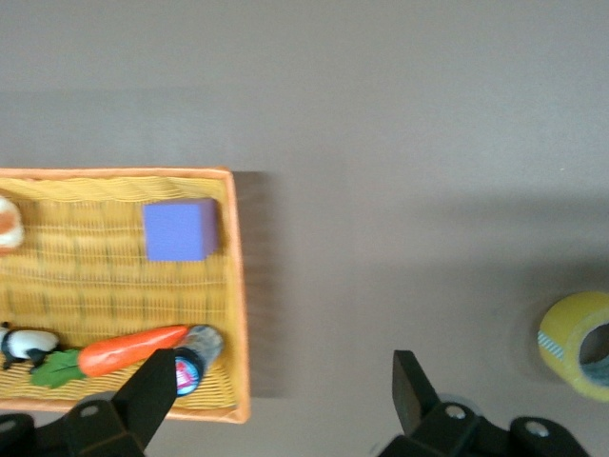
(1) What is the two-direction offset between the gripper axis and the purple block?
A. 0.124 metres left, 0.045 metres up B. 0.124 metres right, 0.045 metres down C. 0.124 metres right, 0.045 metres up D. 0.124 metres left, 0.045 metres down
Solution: A
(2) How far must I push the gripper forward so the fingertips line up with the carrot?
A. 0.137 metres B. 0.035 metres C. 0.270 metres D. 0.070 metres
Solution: C
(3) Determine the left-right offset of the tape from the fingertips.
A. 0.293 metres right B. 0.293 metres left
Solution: A
